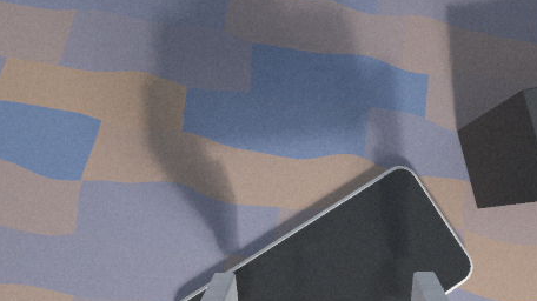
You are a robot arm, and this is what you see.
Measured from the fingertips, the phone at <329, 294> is 2.5cm away.
